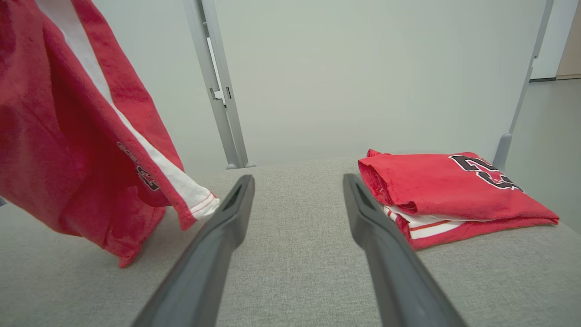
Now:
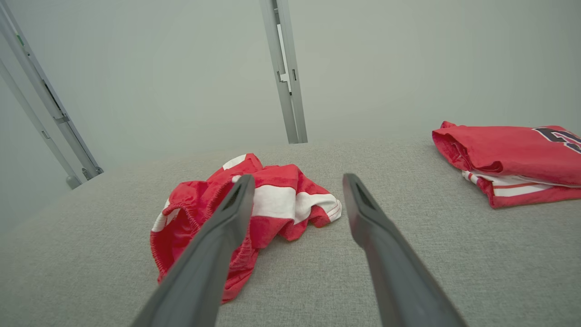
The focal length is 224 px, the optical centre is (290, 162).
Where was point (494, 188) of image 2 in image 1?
[411, 230]
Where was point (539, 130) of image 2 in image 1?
[454, 157]
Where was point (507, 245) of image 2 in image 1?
hidden
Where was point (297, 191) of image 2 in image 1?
hidden
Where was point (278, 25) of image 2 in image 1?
[207, 39]
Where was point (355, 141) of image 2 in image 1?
[286, 169]
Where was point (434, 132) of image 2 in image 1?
[359, 162]
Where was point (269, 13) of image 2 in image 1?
[197, 25]
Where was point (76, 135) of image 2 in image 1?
out of view
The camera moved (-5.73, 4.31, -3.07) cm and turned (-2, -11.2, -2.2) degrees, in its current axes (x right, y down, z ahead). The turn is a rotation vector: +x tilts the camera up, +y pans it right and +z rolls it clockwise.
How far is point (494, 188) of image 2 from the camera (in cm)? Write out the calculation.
Same point in image 1: (411, 230)
Lens distortion: too large to triangulate
Depth ≈ 24.8 cm
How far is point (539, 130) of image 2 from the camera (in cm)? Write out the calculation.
Same point in image 1: (454, 157)
Lens distortion: too large to triangulate
Depth ≈ 33.3 cm
